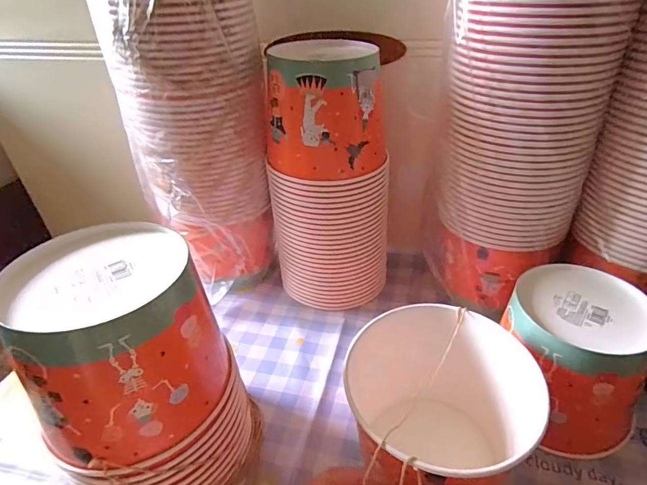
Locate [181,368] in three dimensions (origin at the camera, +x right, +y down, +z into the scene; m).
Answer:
(-0.109, 0.097, 0.320)

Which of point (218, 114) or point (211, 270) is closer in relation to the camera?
point (218, 114)

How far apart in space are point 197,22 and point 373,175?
258 mm

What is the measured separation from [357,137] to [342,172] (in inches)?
1.78

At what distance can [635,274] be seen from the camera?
44.5 cm

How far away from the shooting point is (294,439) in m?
0.44

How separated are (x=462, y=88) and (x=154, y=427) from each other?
42.2 cm

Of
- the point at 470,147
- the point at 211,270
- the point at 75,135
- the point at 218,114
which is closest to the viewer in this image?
the point at 470,147

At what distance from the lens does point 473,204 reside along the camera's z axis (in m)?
0.47

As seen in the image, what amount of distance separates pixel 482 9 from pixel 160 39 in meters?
0.32

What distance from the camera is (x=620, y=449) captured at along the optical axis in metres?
0.40

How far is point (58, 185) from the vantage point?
1084 mm

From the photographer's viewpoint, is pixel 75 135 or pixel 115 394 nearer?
pixel 115 394

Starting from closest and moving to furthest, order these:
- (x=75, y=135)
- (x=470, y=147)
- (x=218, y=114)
(x=470, y=147)
(x=218, y=114)
(x=75, y=135)

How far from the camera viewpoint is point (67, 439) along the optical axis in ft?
1.02

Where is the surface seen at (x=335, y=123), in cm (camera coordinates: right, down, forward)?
(1.5, -13.5, 46.4)

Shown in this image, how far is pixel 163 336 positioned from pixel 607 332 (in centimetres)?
38.7

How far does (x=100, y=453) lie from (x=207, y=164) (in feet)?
1.05

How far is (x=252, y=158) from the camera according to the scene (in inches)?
21.53

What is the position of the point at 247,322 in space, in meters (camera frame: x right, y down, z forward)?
(-0.108, 0.115, 0.595)

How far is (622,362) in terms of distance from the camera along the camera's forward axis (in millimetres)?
346

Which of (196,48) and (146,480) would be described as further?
(196,48)

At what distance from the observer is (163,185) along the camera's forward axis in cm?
54.5
